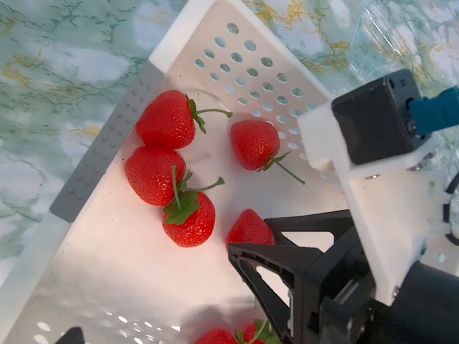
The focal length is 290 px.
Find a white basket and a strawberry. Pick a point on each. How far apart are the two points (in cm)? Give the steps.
White basket: pixel (102, 275), depth ~ 20.9 cm
Strawberry: pixel (169, 117), depth ~ 20.4 cm
Gap across the image ~ 11.5 cm
Depth gap = 20.9 - 20.4 = 0.5 cm
Distance = sqrt(gap across the image**2 + depth gap**2) = sqrt(11.5**2 + 0.5**2) = 11.5 cm
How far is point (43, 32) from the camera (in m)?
0.20
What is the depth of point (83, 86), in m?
0.21
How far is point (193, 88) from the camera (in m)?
0.25
